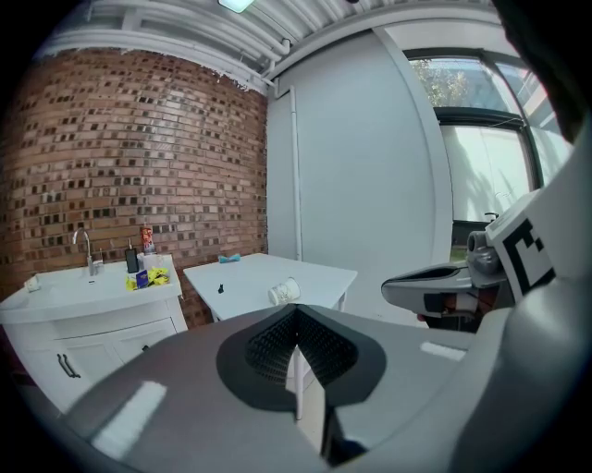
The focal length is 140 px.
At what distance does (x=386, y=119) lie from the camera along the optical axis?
0.602 metres

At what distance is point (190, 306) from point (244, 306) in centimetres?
80.6

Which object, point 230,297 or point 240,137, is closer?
point 230,297

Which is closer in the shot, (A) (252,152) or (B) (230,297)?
(B) (230,297)

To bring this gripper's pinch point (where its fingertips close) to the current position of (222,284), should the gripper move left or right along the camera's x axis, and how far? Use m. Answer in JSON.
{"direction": "left", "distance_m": 0.319}

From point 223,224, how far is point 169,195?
1.446 ft

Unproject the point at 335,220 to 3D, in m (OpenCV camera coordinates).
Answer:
(0.272, -0.101, 0.916)

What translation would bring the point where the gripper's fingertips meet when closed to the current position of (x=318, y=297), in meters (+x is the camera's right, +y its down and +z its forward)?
(0.073, 0.158, 0.339)

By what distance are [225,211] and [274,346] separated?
1129 mm

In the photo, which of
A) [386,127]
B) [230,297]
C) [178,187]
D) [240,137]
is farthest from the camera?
[240,137]

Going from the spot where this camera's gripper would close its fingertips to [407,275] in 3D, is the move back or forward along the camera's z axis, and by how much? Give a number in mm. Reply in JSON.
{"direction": "forward", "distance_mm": 26}

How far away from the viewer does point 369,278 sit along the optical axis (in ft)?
2.619

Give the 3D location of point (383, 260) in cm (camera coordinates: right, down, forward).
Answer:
(52.3, 15.3, 73.7)

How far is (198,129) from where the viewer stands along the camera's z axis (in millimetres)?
768

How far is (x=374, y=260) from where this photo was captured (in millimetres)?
772

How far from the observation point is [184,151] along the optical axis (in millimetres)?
730

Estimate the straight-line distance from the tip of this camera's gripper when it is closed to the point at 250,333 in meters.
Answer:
0.060

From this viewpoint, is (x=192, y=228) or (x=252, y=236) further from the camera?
(x=252, y=236)

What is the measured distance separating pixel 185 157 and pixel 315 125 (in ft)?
3.229

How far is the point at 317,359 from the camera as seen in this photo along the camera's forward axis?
0.068 metres

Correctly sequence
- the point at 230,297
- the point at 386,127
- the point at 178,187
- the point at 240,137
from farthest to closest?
the point at 240,137, the point at 178,187, the point at 386,127, the point at 230,297

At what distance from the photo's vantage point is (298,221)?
1.091 metres

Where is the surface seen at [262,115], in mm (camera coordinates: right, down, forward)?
(-346, -1278, 1185)

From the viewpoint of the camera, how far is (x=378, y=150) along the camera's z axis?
0.673 metres

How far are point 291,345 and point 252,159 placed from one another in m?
1.399

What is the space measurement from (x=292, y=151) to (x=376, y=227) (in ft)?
2.851

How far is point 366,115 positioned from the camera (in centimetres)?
66.7
